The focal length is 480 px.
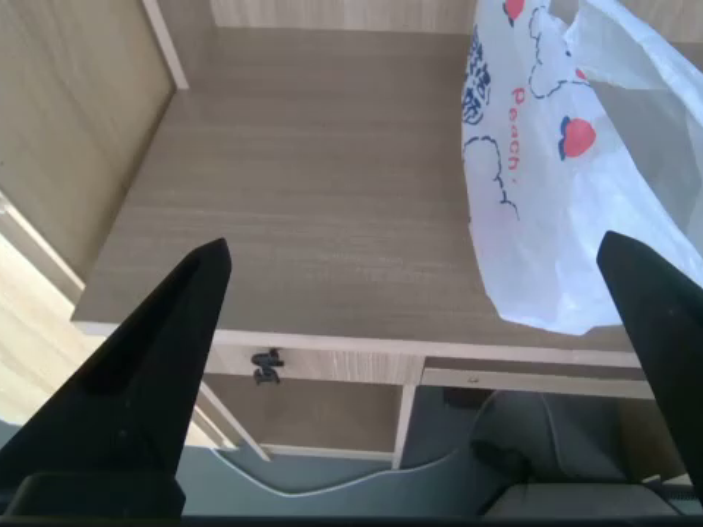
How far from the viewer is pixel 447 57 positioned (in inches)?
25.57

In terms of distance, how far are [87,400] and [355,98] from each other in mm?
574

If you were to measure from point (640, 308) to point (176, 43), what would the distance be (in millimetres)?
604

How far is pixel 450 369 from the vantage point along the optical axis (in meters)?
0.503

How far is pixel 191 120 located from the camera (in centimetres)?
58.3

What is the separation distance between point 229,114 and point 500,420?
858 mm

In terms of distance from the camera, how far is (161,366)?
0.093 metres

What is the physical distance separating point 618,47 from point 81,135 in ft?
1.637

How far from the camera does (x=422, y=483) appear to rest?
99.1 cm

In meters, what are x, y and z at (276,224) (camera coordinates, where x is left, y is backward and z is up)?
(0.076, -0.489, 0.039)

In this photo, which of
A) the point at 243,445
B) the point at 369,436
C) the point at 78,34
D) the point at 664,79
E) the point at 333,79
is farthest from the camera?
the point at 243,445

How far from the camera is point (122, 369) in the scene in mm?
86

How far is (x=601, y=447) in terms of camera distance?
3.349 ft

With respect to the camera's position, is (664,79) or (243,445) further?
(243,445)

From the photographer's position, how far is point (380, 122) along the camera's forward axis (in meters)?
0.577

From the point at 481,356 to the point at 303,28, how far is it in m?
0.524

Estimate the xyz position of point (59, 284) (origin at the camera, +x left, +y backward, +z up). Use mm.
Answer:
(285, -477, -21)

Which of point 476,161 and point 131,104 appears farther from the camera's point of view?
point 131,104

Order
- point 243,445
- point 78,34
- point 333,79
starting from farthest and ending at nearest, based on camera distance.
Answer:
point 243,445 → point 333,79 → point 78,34

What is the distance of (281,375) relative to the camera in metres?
0.507

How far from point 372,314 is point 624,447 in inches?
35.42

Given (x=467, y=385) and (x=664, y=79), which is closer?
(x=664, y=79)

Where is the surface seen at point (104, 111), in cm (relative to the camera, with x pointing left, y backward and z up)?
(25.2, -50.1, 15.5)
